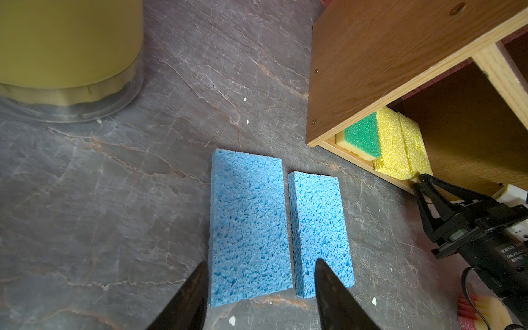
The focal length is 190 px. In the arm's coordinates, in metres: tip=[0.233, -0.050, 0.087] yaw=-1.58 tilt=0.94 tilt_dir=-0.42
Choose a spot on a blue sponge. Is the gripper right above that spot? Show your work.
Blue sponge: at (250, 265)
Where the gripper would land: (219, 260)
Error right in the picture ≈ 0.027 m
Error up in the picture ≈ -0.005 m
Picture right, in the arm's axes = (cos(yaw), sin(yaw)) = (cos(-1.58), sin(-1.58)) = (-0.009, -1.000)
Picture up, in the arm's axes = (-sin(yaw), cos(yaw)) = (1.000, -0.009)
Move = error right × picture right + error up × picture up = 0.027 × (-0.009, -1.000) + (-0.005) × (1.000, -0.009) = (-0.005, -0.027) m
Target = tip + move = (0.233, -0.050) + (-0.005, -0.027) = (0.228, -0.077) m
Length of the move = √((-0.005)² + (-0.027)²) = 0.027 m
Lined up (within 0.02 m)? 0.027 ≥ 0.02, so no
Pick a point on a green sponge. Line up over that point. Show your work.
Green sponge: at (358, 139)
Where the gripper would land: (219, 260)
Error right in the picture ≈ 0.177 m
Error up in the picture ≈ 0.134 m
Picture right, in the arm's axes = (cos(yaw), sin(yaw)) = (cos(-1.58), sin(-1.58)) = (-0.009, -1.000)
Picture up, in the arm's axes = (-sin(yaw), cos(yaw)) = (1.000, -0.009)
Move = error right × picture right + error up × picture up = 0.177 × (-0.009, -1.000) + 0.134 × (1.000, -0.009) = (0.132, -0.178) m
Target = tip + move = (0.233, -0.050) + (0.132, -0.178) = (0.365, -0.228) m
Length of the move = √(0.132² + (-0.178)²) = 0.222 m
Lined up before moving (within 0.02 m)? 0.222 ≥ 0.02, so no
